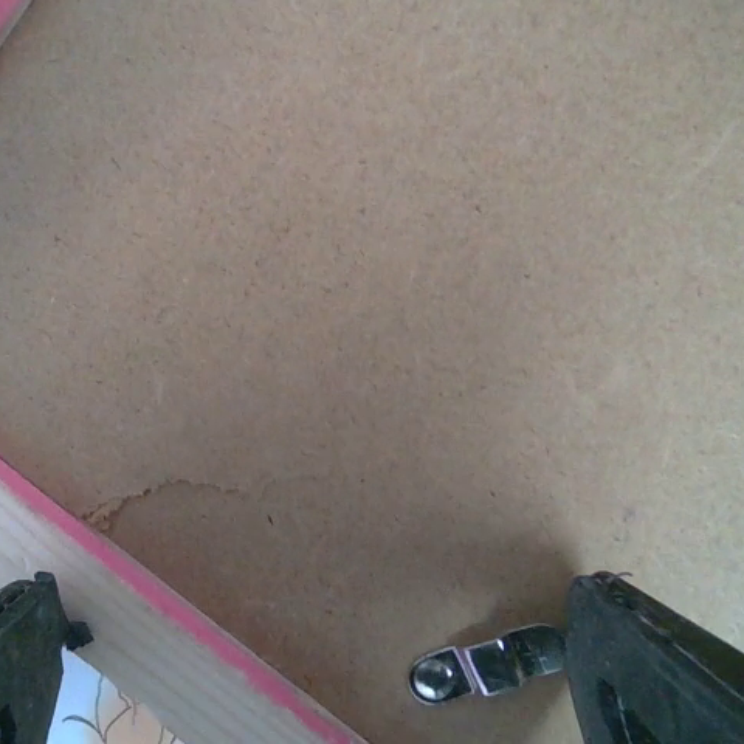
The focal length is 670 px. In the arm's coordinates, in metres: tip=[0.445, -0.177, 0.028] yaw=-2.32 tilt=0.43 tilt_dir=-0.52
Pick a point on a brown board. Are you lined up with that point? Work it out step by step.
Brown board: at (428, 301)
Spot straight below the gripper: (314, 596)
Error right in the image ≈ 0.017 m
Error up in the image ≈ 0.043 m
Image right, in the arm's axes = (cos(yaw), sin(yaw)) = (cos(-2.32), sin(-2.32)) = (-0.681, -0.732)
Image up, in the arm's axes = (-sin(yaw), cos(yaw)) = (0.732, -0.681)
Move = error right × image right + error up × image up = 0.017 × (-0.681, -0.732) + 0.043 × (0.732, -0.681) = (0.020, -0.042) m
Goal = tip + move = (0.445, -0.177) + (0.020, -0.042) = (0.465, -0.219) m
Length of the move = √(0.020² + (-0.042)²) = 0.047 m
Lined up (within 0.02 m)? 0.047 ≥ 0.02, so no
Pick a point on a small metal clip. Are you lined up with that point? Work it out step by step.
Small metal clip: at (484, 670)
Spot straight below the gripper: (314, 596)
Error right in the image ≈ 0.024 m
Error up in the image ≈ -0.010 m
Image right, in the arm's axes = (cos(yaw), sin(yaw)) = (cos(-2.32), sin(-2.32)) = (-0.681, -0.732)
Image up, in the arm's axes = (-sin(yaw), cos(yaw)) = (0.732, -0.681)
Move = error right × image right + error up × image up = 0.024 × (-0.681, -0.732) + (-0.010) × (0.732, -0.681) = (-0.024, -0.011) m
Goal = tip + move = (0.445, -0.177) + (-0.024, -0.011) = (0.421, -0.188) m
Length of the move = √((-0.024)² + (-0.011)²) = 0.026 m
Lined up (within 0.02 m)? 0.026 ≥ 0.02, so no
